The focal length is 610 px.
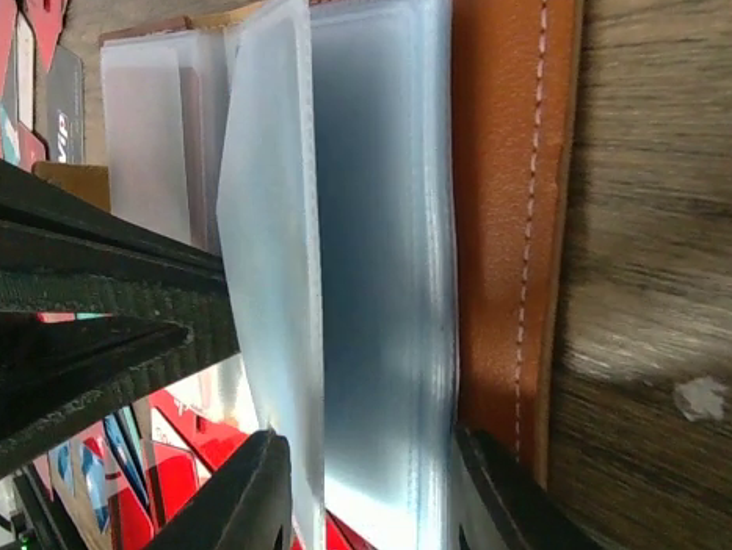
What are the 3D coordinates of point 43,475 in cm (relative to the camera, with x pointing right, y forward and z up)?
(-24.2, 45.9, -15.0)

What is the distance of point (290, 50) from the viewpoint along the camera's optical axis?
82 millimetres

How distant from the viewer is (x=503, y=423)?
90 millimetres

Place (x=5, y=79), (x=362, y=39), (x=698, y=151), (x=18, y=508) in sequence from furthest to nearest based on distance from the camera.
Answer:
1. (x=18, y=508)
2. (x=5, y=79)
3. (x=362, y=39)
4. (x=698, y=151)

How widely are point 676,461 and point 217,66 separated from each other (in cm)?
11.1

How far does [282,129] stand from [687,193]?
0.176 feet

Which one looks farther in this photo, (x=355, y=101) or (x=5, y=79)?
(x=5, y=79)

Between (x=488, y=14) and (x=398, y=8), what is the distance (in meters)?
0.012

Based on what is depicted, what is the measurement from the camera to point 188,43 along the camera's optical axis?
130 millimetres

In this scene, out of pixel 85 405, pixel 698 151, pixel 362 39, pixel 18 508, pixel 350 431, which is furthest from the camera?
pixel 18 508

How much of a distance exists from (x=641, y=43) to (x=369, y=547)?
0.106 meters

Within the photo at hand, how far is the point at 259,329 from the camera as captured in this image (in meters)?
0.114

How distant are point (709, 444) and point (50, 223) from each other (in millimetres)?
121

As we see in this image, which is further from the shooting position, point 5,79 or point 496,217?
point 5,79

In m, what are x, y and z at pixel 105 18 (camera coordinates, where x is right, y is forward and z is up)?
(-0.089, 0.203, 0.088)

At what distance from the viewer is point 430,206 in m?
0.084

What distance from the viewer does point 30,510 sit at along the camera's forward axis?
48.0 cm

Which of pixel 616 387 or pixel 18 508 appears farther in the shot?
pixel 18 508

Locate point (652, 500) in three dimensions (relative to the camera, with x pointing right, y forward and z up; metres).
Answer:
(0.037, 0.079, -0.029)

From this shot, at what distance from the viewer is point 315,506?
0.098m

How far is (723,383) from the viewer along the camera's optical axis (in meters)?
0.070

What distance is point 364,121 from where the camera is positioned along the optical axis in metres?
0.090
